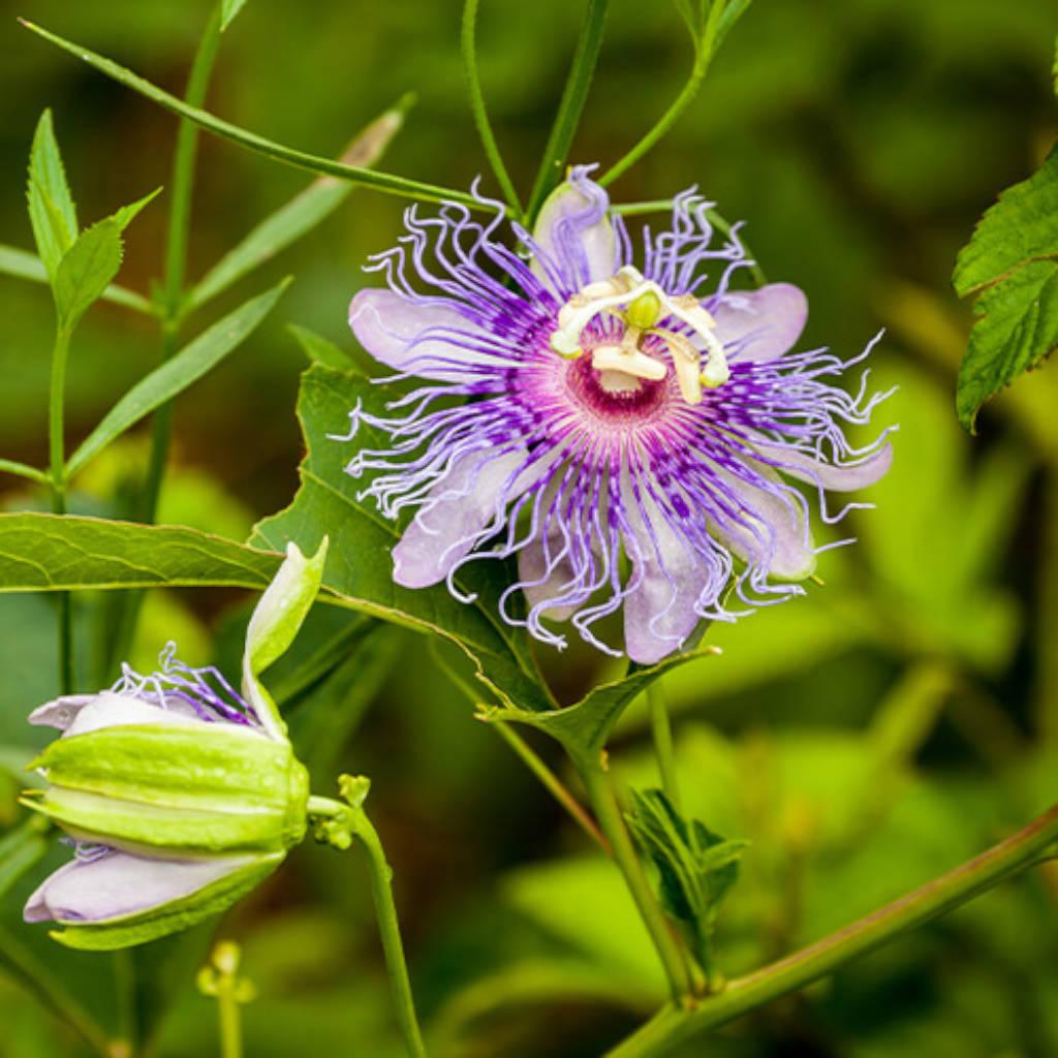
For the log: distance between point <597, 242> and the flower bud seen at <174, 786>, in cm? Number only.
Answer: 9.4
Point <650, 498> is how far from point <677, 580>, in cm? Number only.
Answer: 1.4
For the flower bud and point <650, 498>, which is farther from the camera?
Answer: point <650, 498>
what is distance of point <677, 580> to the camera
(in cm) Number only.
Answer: 30.2
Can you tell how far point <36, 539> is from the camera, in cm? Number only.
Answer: 28.2
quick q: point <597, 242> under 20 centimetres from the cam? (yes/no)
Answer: No.
